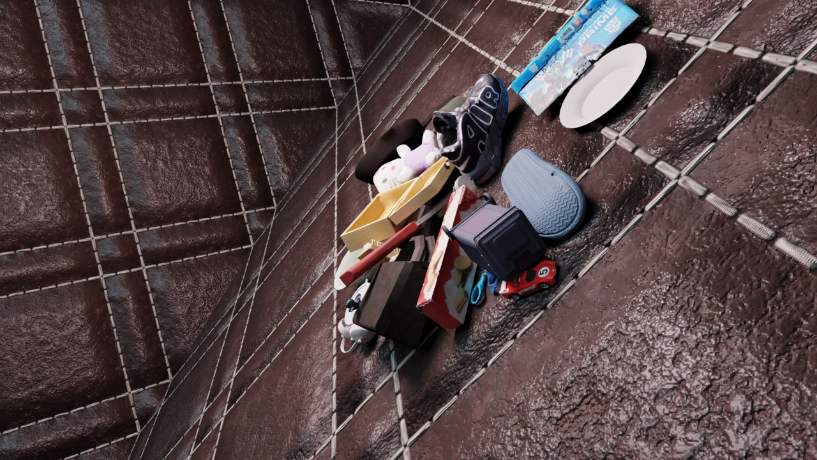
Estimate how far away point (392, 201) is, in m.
1.255
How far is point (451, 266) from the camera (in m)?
0.974
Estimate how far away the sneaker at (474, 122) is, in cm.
119.0
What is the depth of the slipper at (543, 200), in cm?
91.0
